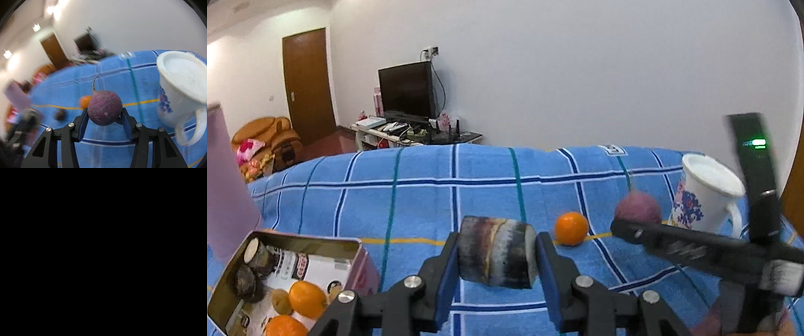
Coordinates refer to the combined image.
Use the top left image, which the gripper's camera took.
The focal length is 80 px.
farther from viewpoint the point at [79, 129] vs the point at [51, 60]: the point at [51, 60]
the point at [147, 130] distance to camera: 6.2 cm
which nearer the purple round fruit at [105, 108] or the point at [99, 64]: the purple round fruit at [105, 108]
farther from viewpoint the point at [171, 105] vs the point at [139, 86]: the point at [139, 86]
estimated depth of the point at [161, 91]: 7.5 cm
